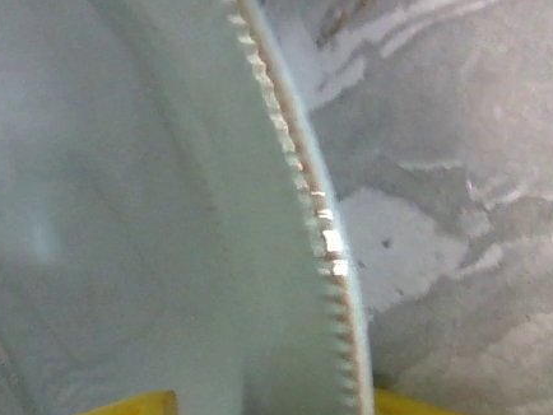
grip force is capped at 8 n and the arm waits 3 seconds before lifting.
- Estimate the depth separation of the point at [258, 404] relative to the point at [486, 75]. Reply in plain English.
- The gap is 3.0 centimeters.
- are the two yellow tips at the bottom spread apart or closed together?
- they're spread apart.
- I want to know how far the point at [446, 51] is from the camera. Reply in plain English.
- The depth is 6.7 centimeters.
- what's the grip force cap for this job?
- the grip force is capped at 8 n.
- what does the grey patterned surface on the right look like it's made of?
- marble or a marble-look material
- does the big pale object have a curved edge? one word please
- yes
